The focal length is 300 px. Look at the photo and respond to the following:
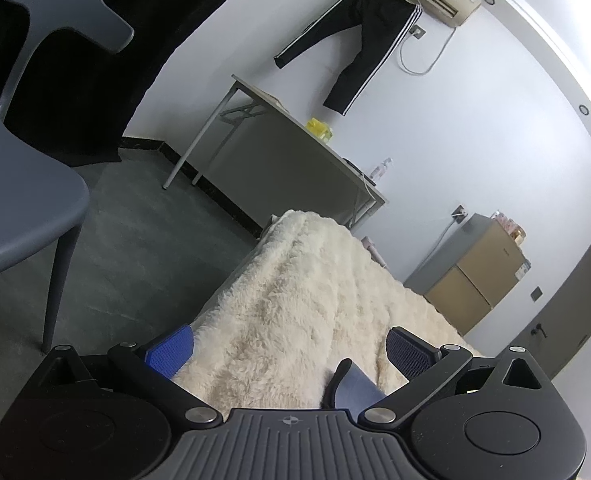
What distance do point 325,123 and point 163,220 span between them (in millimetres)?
978

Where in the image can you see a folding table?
(295, 124)

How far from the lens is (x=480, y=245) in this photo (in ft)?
4.415

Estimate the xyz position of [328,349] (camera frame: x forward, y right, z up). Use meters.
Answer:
(0.387, 0.045, -0.146)

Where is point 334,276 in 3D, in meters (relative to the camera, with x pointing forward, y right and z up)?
(0.619, 0.080, -0.075)

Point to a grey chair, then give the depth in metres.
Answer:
(31, 213), 0.245 metres

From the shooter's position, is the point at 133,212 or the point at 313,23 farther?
the point at 313,23

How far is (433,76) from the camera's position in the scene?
5.069 feet

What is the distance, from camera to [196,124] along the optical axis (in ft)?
6.050

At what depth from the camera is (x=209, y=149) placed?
1854 millimetres

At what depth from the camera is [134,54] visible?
986 mm

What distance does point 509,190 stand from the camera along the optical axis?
1.610m

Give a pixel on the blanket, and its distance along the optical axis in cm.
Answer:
(292,293), 42.5 cm

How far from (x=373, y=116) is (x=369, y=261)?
3.510 feet

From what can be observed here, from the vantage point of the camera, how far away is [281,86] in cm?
170.6

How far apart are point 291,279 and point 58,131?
122.8 centimetres

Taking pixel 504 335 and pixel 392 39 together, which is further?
pixel 504 335

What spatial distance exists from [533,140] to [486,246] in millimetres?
978

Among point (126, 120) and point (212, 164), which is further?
point (212, 164)

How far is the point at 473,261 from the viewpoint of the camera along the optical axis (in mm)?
1369
